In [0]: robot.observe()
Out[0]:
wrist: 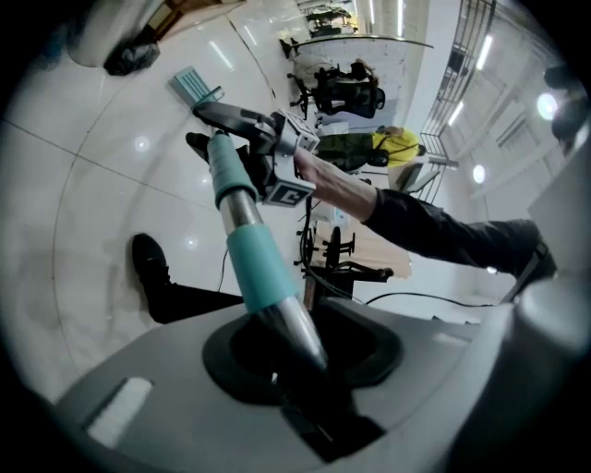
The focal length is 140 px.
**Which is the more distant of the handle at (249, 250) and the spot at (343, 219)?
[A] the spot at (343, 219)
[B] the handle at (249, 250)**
A

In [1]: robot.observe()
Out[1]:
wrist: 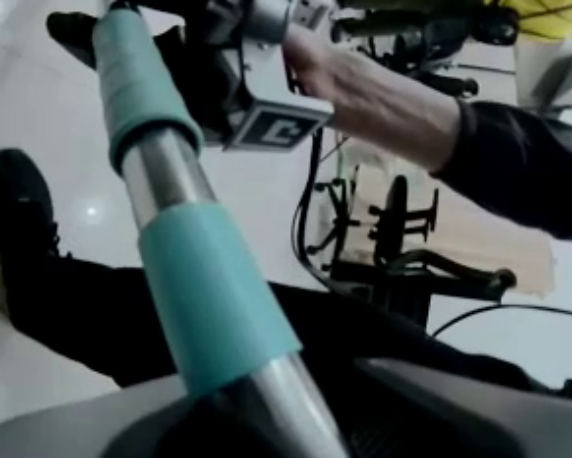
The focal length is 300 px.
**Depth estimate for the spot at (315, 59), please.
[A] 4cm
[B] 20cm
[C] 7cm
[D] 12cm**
B

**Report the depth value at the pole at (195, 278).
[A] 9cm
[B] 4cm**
A

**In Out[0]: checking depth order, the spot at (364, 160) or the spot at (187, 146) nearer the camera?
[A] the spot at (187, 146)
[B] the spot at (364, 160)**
A

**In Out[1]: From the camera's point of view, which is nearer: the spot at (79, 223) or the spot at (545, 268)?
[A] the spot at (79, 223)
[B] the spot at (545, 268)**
A

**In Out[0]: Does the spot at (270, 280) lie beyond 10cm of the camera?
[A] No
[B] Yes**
A

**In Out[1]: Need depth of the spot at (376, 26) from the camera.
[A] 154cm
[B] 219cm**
A

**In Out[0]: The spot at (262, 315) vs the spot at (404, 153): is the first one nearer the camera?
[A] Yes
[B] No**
A

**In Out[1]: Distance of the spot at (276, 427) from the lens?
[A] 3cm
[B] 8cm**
B

